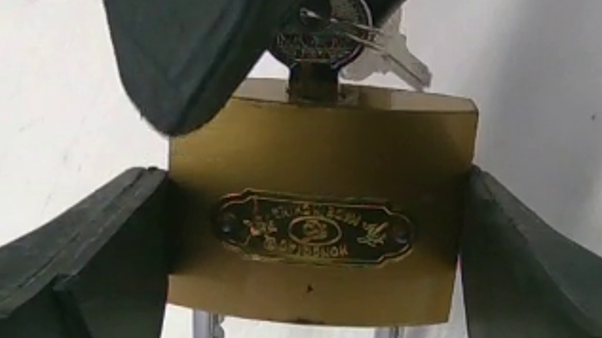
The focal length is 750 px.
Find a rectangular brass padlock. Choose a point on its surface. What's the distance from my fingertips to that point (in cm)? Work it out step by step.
Where the fingertips would meet: pixel (305, 180), depth ≈ 15.0 cm
Rectangular brass padlock: pixel (319, 207), depth ≈ 13.5 cm
Forward = object depth - fingertip depth = 13.5 - 15.0 = -1.5 cm
Right of the fingertips ≈ 0.3 cm
Down from the fingertips ≈ 0.3 cm
Distance = √(forward² + right² + down²) = √((-1.5)² + 0.3² + 0.3²) = 1.6 cm
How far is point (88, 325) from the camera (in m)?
0.098
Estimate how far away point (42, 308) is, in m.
0.084
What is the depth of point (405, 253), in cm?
13.6
